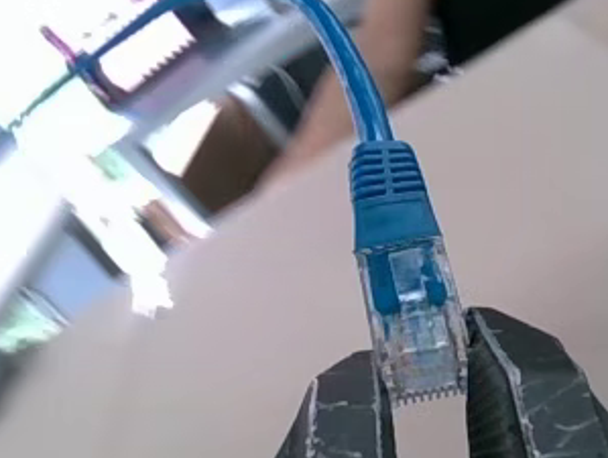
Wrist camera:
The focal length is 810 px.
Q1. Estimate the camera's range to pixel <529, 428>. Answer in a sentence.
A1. The range from the camera to pixel <529, 428> is 6.8 centimeters.

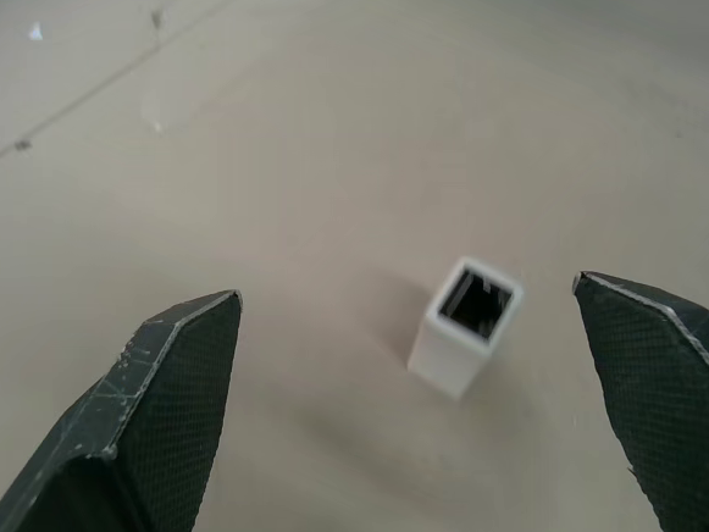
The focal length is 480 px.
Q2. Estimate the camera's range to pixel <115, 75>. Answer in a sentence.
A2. The range from the camera to pixel <115, 75> is 24.3 centimeters.

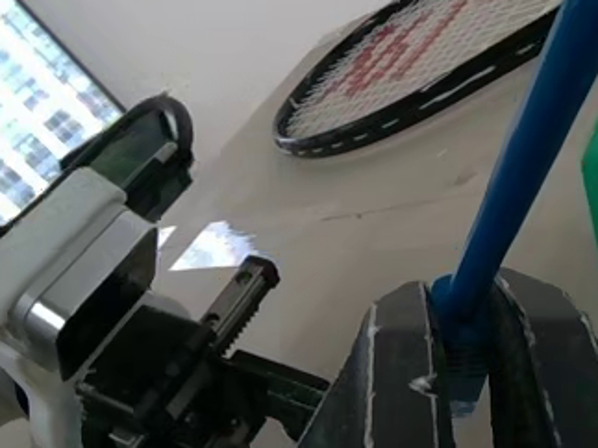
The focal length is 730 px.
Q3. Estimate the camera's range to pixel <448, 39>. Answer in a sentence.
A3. The range from the camera to pixel <448, 39> is 57.2 centimeters.

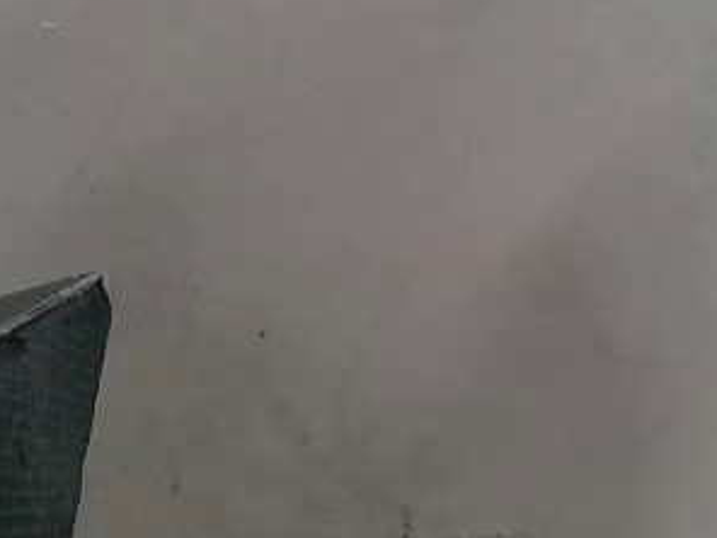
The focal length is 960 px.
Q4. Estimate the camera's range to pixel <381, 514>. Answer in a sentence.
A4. The range from the camera to pixel <381, 514> is 12.1 centimeters.

